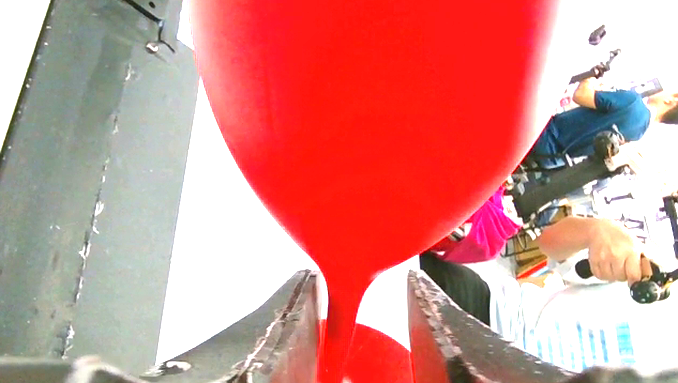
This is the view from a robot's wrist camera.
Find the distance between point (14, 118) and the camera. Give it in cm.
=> 31.9
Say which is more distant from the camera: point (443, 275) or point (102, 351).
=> point (443, 275)
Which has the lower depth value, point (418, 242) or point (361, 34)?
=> point (361, 34)
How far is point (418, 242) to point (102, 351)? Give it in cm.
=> 30.0
